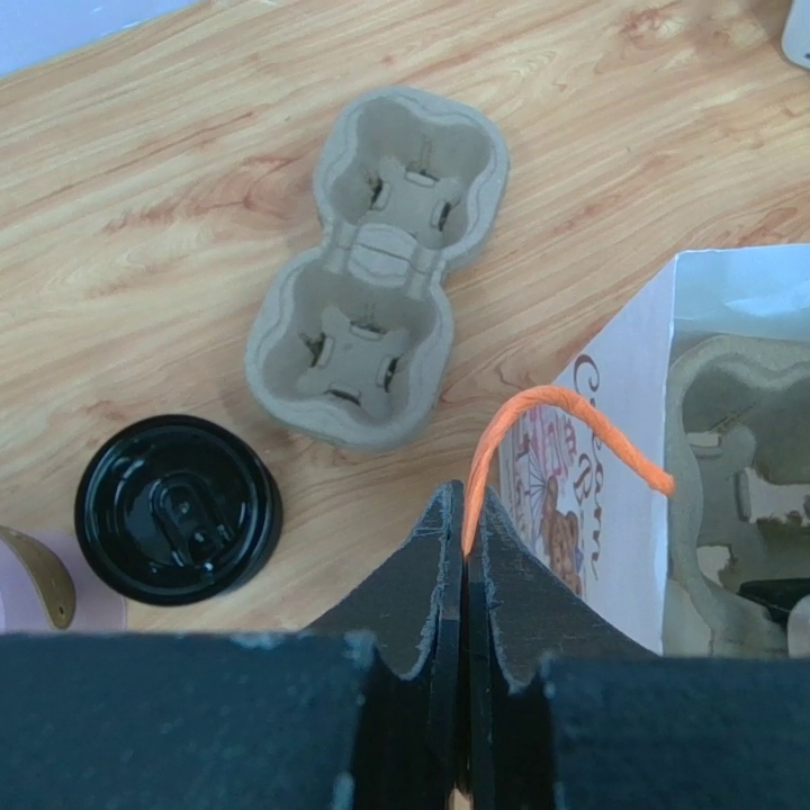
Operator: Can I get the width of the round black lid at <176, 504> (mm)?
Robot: About 90 mm.
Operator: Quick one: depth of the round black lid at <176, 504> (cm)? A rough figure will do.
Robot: Looks like 36 cm.
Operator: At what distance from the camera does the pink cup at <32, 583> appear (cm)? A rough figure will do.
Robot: It's roughly 32 cm from the lens.
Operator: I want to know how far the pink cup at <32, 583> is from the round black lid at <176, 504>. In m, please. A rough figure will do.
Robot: Close to 0.07 m.
